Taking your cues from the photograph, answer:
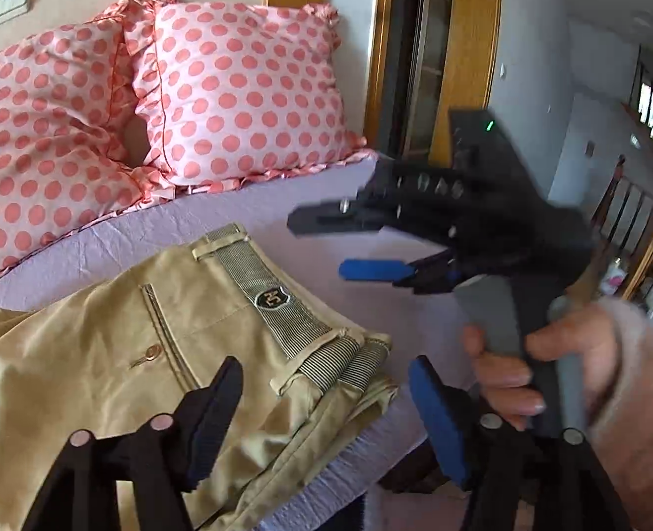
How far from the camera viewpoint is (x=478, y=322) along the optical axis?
0.488 feet

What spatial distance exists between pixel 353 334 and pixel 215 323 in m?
0.092

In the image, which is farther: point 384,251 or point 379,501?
point 384,251

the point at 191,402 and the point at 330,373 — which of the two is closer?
the point at 191,402

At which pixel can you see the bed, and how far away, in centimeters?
[279, 210], 39.7 centimeters

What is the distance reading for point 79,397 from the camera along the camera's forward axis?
134 mm

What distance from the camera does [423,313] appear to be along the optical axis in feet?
0.808

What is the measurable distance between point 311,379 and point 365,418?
44 mm

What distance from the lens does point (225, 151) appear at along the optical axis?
1.424 ft

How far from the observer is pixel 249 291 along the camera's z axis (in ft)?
0.708

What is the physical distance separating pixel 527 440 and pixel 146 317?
225 mm

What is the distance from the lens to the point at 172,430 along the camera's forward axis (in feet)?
0.216

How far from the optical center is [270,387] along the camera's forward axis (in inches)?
6.15

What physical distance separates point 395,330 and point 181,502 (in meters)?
0.203

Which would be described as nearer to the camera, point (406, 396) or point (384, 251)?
point (406, 396)

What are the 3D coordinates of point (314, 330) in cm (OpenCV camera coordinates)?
(-0.7, 3.9, 18.2)

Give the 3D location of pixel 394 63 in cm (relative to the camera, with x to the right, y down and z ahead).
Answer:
(36.1, -110.1, 136.3)

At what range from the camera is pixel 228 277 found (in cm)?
22.6
